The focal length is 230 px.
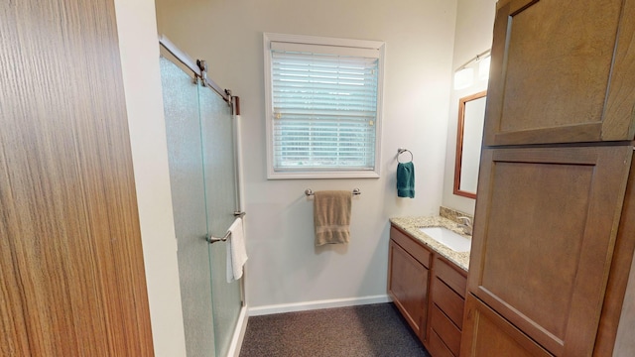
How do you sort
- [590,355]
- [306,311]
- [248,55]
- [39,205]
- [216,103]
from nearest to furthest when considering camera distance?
1. [39,205]
2. [590,355]
3. [216,103]
4. [248,55]
5. [306,311]

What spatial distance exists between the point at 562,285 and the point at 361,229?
1.49 meters

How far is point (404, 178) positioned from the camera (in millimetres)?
2025

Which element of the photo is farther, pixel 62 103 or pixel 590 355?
pixel 590 355

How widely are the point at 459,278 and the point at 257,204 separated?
1526 mm

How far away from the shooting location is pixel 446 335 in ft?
4.68

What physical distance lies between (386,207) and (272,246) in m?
1.10

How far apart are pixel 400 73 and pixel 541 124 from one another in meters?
1.44

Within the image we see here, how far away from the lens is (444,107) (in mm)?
2096

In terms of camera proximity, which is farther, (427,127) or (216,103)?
(427,127)

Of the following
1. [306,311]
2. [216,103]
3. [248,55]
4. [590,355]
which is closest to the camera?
[590,355]

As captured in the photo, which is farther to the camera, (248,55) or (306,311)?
(306,311)

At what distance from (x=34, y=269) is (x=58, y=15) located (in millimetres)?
340

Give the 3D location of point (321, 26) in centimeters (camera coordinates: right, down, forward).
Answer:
(4, -122, 187)

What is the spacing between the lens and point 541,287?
781mm

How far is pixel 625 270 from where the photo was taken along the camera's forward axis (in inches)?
23.1

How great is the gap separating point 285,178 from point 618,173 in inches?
68.6

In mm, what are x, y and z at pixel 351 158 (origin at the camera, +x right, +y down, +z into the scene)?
(307, -182, 2082)

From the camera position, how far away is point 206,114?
51.6 inches

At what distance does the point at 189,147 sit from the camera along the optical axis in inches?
41.9

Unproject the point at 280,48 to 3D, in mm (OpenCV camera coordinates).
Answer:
(-294, -1030, 1836)

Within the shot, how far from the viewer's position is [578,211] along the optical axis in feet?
2.23

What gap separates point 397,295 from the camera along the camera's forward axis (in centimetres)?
208
